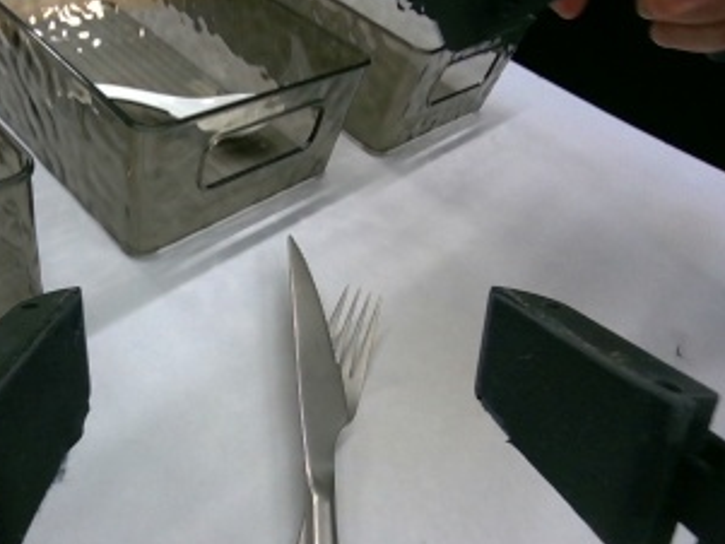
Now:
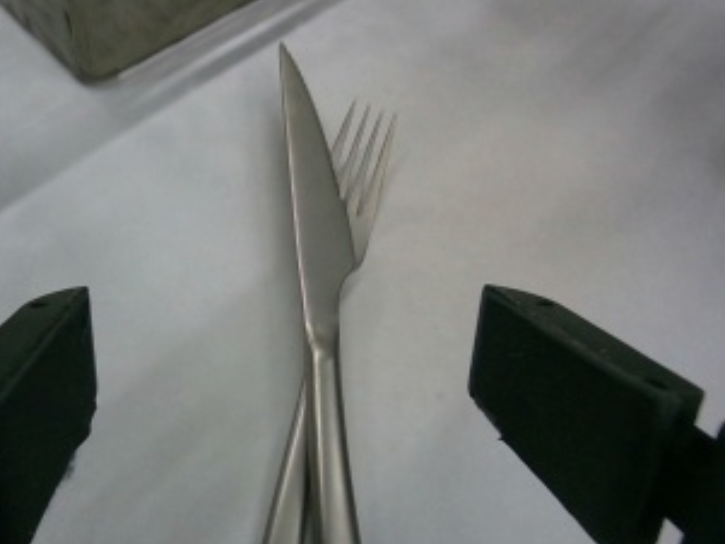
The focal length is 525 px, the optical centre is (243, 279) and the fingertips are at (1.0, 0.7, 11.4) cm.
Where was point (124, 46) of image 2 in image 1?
[165, 229]
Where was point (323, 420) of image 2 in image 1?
out of view
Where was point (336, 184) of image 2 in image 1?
[332, 350]
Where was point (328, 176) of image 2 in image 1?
[326, 343]
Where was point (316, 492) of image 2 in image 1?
out of view
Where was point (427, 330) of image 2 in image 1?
[411, 481]
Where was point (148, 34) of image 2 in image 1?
[184, 221]
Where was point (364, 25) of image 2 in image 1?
[355, 221]
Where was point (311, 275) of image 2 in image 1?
[311, 426]
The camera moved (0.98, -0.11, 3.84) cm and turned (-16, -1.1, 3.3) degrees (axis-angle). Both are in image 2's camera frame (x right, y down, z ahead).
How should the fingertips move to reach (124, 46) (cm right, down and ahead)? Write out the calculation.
Match in image 1: (165, 229)
Lens distortion: small
With the camera's turn undone = (165, 229) rotated by (16, 1.1, -3.3) degrees = (163, 78)
Shift in x = 163 - 124 = 39 px
Pixels from centre = 163 - 243 = -80 px
Depth = (focal length * move right - pixels from centre * move ahead) / shift = (525 * 0.98 - (-80) * 3.84) / 39 = (514.5 - (-307.2)) / 39 = 821.7 / 39 = 21.1 cm
Right of the camera = (x - centre x) * depth / focal length = (124 - 243) * 21.1 / 525 = -4.8 cm
Down from the camera = (y - centre y) * depth / focal length = (46 - 279) * 21.1 / 525 = -9.4 cm
Offset = (right, down, depth) - fingertips = (-4.8, -9.4, 21.1) - (1.0, 0.7, 11.4) = (-5.8, -10.1, 9.7) cm
Between the fingers? no
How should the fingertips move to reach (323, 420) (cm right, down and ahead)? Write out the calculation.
Match in image 1: out of view, so can't triangulate
Estimated depth ≈ 15.2 cm
Right of the camera = (x - centre x) * depth / focal length = (323 - 243) * 15.2 / 525 = 2.3 cm
Down from the camera = (y - centre y) * depth / focal length = (420 - 279) * 15.2 / 525 = 4.1 cm
Offset = (right, down, depth) - fingertips = (2.3, 4.1, 15.2) - (1.0, 0.7, 11.4) = (1.3, 3.4, 3.8) cm
Between the fingers? no
